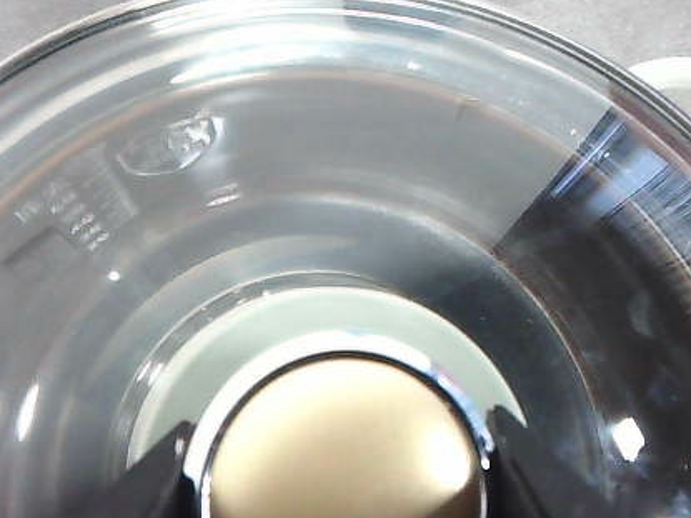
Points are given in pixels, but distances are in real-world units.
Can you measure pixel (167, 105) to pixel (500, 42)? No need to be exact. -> 85 mm
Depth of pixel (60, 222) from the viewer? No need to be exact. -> 201 mm
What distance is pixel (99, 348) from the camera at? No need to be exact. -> 241 mm
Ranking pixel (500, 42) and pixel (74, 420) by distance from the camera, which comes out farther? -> pixel (74, 420)
